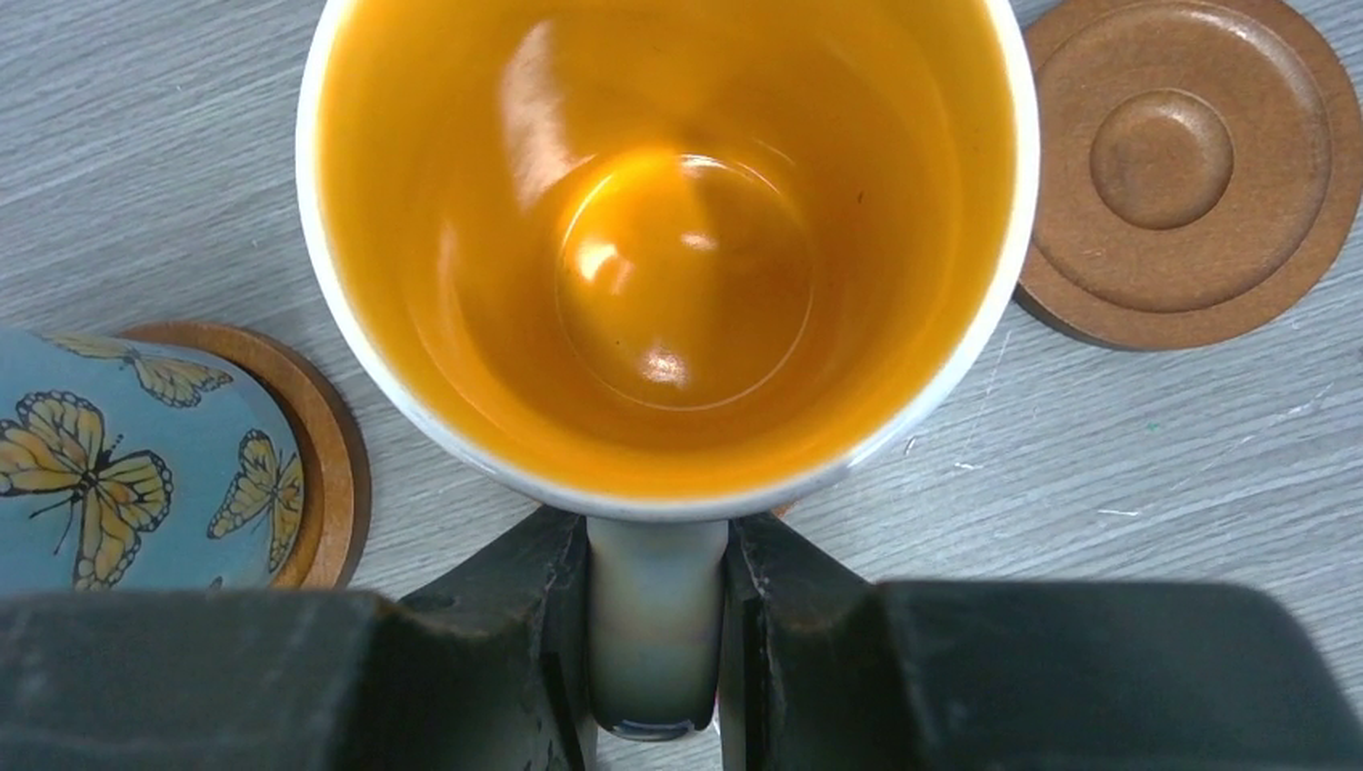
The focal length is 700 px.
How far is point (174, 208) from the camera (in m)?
0.22
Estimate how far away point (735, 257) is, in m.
0.16
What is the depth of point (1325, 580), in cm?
20.6
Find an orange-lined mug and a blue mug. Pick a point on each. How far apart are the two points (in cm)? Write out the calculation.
Orange-lined mug: at (669, 209), depth: about 15.6 cm
Blue mug: at (148, 445), depth: about 14.8 cm
Offset across the image: about 12.4 cm
Depth offset = 15.6 - 14.8 = 0.8 cm
Total distance = sqrt(offset across the image^2 + depth offset^2) = sqrt(12.4^2 + 0.8^2) = 12.4 cm
